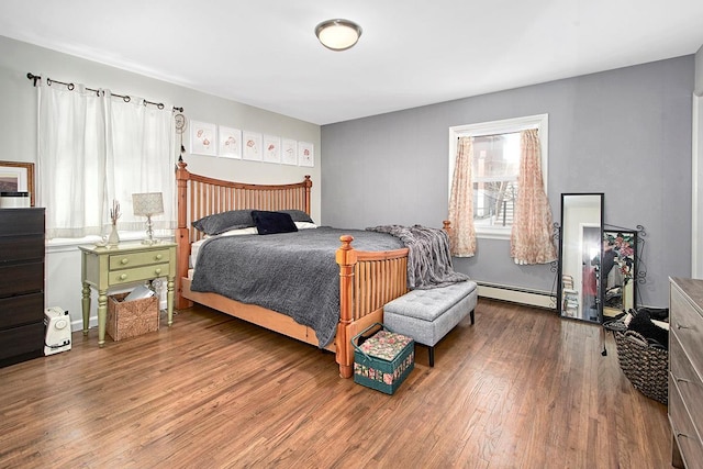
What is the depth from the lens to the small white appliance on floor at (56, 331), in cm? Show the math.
Opposite edges: (57, 306), (56, 354)
Physical size across the line of sight ≈ 36.5 cm
Size in pixels = √((57 − 56)² + (354 − 306)²) = 48 px
Focal length ≈ 340 px
Depth = focal length × physical size / size in pixels = 340 × 36.5 / 48 = 258.5 cm
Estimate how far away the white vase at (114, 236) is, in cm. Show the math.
Opposite edges: (112, 223), (116, 247)
Physical size across the line of sight ≈ 20.9 cm
Size in pixels = √((116 − 112)² + (247 − 223)²) = 24 px
Depth = focal length × physical size / size in pixels = 340 × 20.9 / 24 = 296.1 cm
